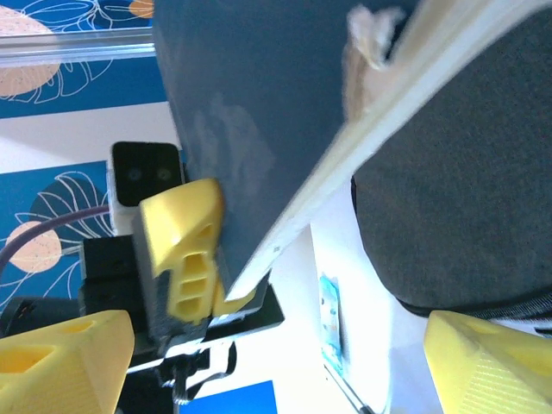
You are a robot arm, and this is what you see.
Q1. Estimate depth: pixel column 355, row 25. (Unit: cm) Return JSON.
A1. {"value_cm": 6.1}

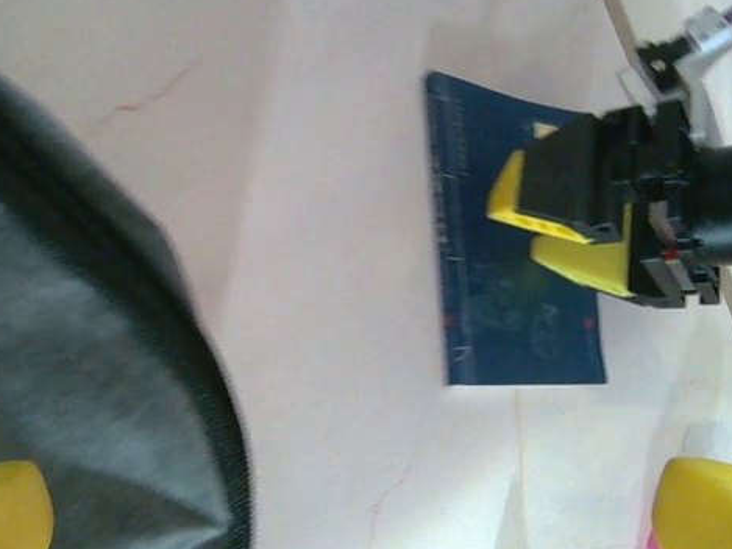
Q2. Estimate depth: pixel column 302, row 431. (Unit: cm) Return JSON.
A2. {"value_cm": 27.2}

